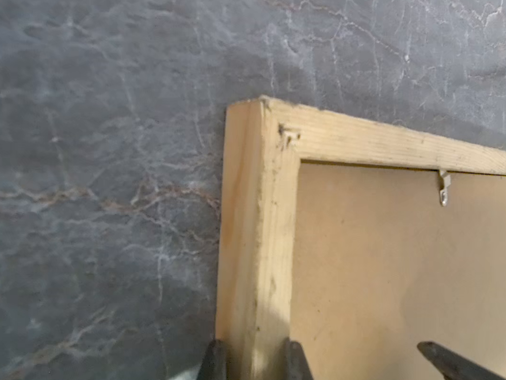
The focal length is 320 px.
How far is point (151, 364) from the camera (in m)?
0.092
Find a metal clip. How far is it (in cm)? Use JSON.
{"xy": [444, 178], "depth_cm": 16.9}
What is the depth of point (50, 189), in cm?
7.5
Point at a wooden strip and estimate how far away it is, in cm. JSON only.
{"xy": [260, 151], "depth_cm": 8.8}
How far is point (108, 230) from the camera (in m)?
0.083
